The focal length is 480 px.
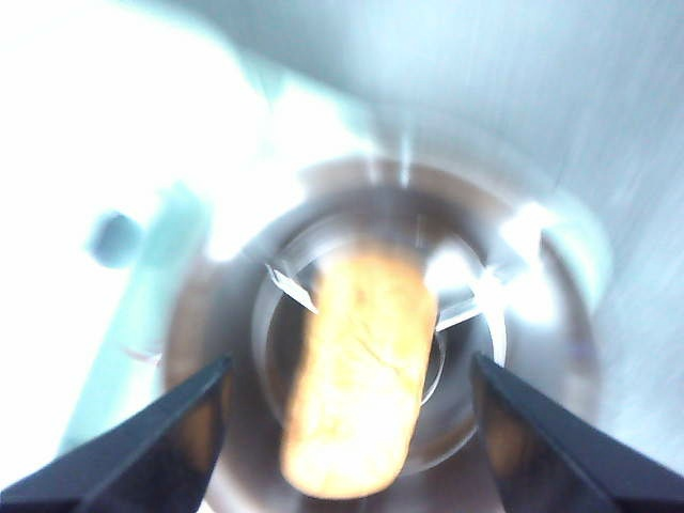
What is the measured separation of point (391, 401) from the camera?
0.17m

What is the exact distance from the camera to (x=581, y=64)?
0.901 ft

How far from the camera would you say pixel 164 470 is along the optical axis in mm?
86

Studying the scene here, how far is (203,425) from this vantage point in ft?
0.33

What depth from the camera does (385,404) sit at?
0.17 meters

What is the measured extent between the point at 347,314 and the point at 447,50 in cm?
19.1

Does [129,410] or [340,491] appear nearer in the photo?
[340,491]

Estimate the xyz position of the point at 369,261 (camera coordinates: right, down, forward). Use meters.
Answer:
(0.007, 0.002, 0.171)

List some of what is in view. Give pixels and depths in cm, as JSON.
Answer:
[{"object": "orange-brown potato", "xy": [359, 369], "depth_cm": 16.7}]

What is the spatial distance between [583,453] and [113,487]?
7.2cm

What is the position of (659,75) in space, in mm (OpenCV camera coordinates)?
(173, -101, 270)

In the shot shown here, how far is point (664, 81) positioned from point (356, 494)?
270 mm

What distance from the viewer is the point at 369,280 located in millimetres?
170

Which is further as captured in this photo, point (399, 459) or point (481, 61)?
point (481, 61)

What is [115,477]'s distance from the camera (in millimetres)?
72

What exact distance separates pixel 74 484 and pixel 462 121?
0.26 meters

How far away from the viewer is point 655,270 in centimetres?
28.0

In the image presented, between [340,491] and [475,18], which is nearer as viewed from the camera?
[340,491]
